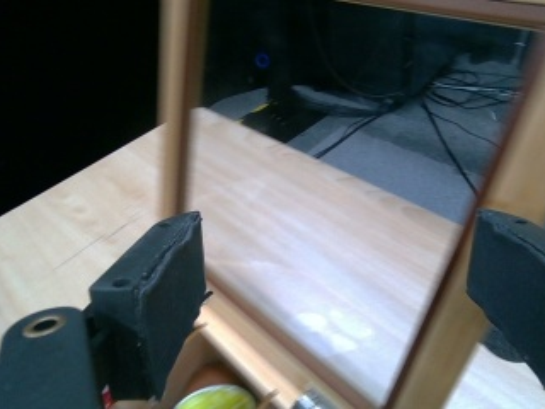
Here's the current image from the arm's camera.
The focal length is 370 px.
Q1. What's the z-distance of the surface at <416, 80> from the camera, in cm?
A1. 169.6 cm

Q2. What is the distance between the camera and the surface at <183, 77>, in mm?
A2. 229 mm

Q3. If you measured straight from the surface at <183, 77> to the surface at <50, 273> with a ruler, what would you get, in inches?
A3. 12.1 in

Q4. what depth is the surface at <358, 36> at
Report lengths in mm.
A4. 1543 mm

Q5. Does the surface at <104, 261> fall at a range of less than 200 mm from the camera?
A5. nope

